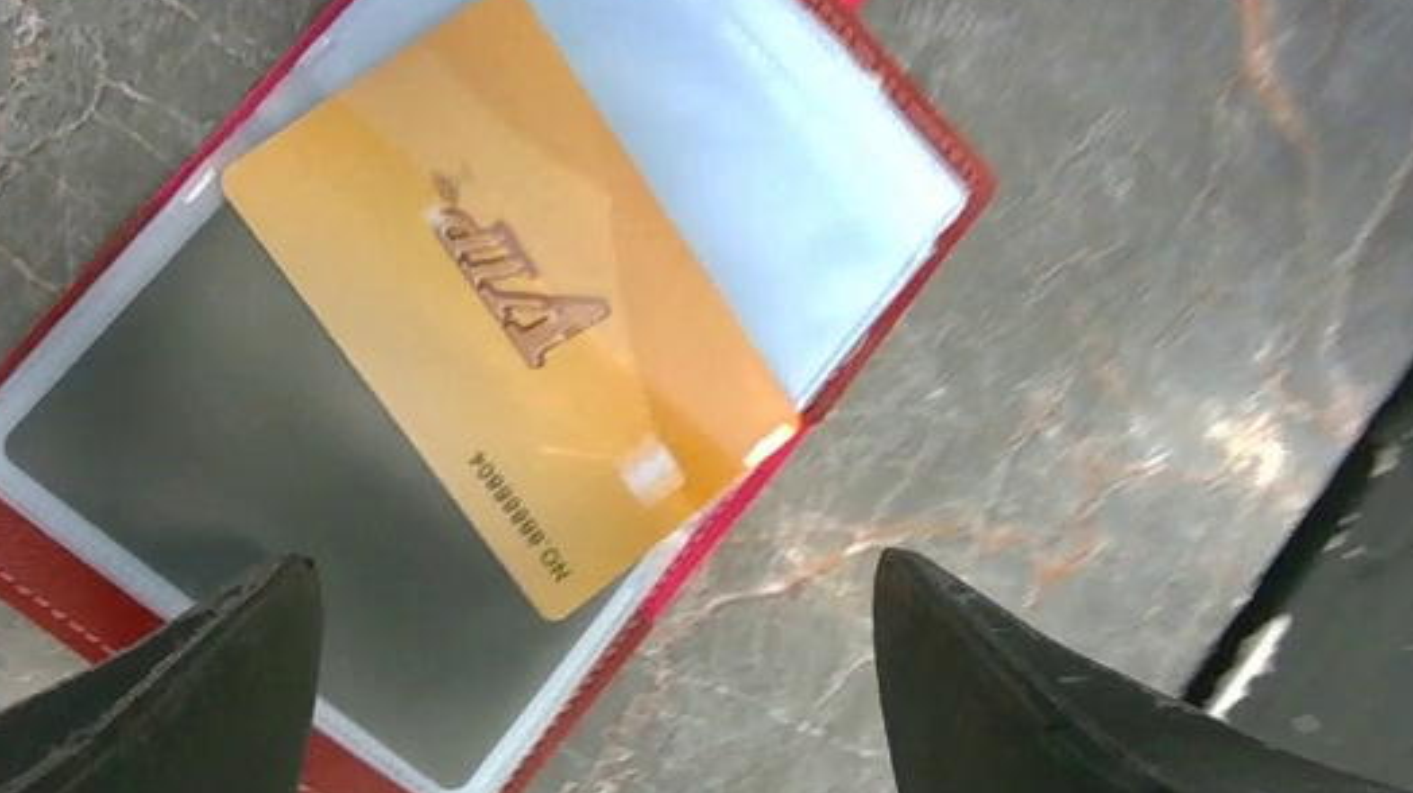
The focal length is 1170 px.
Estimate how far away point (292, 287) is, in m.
0.172
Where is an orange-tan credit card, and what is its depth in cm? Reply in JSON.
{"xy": [451, 211], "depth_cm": 17.7}
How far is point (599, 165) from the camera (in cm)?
18.3
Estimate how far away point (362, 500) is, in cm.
17.9
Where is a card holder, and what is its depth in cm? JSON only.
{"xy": [173, 446], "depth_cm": 16.9}
